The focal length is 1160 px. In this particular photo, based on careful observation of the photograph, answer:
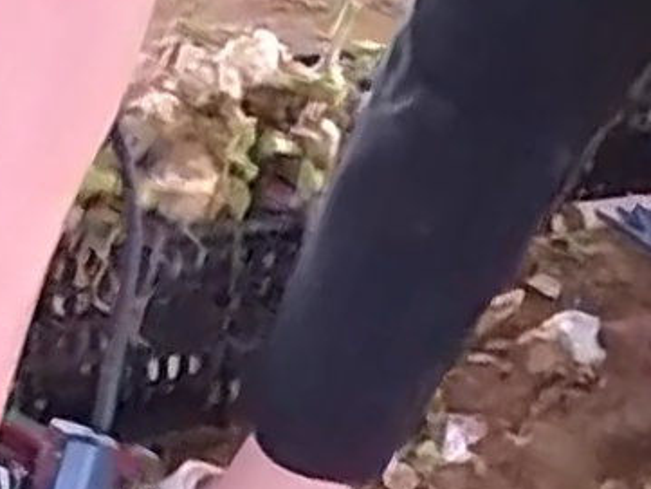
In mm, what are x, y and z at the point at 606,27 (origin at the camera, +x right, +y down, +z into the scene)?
(142, -109, 592)

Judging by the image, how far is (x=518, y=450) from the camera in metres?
1.037

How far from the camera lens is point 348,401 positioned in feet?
2.337

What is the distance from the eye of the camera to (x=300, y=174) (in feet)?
2.983

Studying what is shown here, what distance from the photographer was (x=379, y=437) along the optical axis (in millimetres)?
724

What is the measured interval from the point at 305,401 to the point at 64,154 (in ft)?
1.369

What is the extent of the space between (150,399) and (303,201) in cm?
22.3

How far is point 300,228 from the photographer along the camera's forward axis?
944mm

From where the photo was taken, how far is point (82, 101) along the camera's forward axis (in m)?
0.322

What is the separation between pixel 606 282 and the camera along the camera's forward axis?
52.26 inches

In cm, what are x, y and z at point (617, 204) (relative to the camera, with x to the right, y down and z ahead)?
(26.0, -3.5, 103.6)

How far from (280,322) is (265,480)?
142 millimetres

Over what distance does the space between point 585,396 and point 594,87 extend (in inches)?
22.71

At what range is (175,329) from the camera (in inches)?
37.11

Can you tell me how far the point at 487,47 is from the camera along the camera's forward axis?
0.599 metres

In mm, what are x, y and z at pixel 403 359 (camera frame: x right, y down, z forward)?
(47, 70, 701)

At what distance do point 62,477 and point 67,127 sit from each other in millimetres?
97
